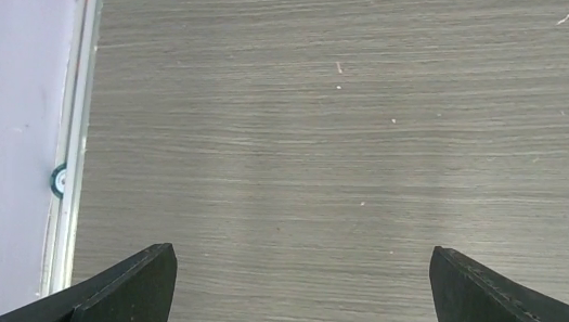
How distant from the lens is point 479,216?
0.354 m

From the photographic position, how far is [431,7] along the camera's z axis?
1.303 ft

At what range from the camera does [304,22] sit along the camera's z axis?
426mm

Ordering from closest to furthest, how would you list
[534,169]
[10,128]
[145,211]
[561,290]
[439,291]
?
[439,291] → [561,290] → [534,169] → [145,211] → [10,128]

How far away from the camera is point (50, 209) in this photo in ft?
1.677

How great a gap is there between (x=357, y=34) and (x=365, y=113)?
71 mm

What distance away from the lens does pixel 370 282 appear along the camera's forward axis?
366 mm

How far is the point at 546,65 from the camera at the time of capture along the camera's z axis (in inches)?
14.28

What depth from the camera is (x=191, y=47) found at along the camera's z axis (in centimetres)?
45.2

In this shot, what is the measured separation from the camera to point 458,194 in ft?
1.185

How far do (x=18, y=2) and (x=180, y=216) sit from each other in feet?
0.856

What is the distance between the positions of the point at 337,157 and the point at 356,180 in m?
0.025

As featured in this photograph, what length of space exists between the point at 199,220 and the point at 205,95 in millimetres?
114

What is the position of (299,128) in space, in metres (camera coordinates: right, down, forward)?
(0.014, -0.027, 0.408)

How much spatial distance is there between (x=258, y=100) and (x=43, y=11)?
253 millimetres

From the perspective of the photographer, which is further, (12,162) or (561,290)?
(12,162)

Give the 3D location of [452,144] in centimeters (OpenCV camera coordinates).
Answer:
(13.5, -1.3, 37.0)

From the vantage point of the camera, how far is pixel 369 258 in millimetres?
370

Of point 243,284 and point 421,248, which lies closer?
point 421,248

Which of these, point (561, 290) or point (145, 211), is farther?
point (145, 211)

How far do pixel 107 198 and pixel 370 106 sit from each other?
0.256 m

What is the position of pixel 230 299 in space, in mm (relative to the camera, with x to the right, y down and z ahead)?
(-46, 119, 395)

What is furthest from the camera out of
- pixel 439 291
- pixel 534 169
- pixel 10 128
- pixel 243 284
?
pixel 10 128
